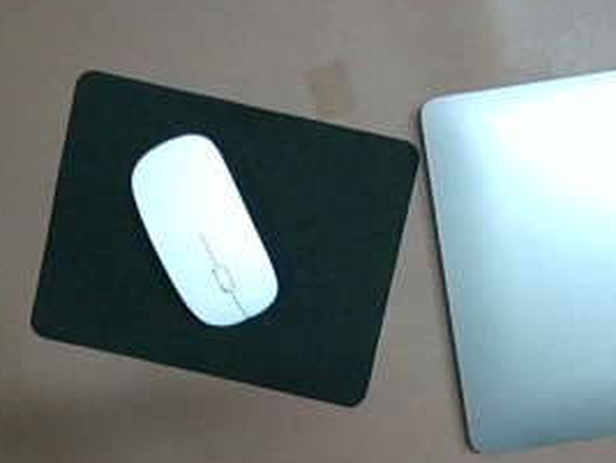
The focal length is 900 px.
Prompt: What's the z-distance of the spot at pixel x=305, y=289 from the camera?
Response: approx. 21.0 in

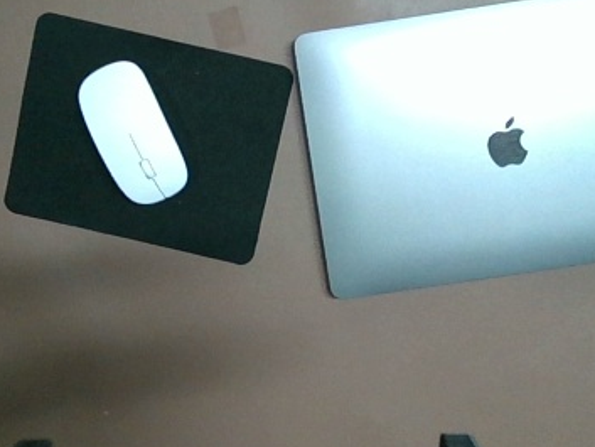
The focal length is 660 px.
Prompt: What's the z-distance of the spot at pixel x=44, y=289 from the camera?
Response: approx. 21.1 in

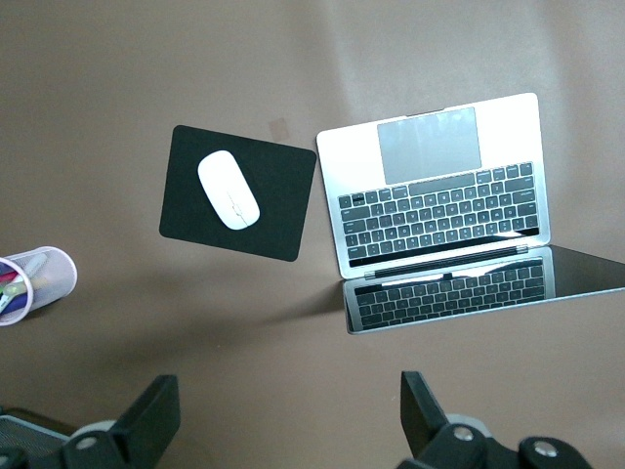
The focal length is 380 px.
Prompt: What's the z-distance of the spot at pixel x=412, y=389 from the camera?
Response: approx. 5.2 in

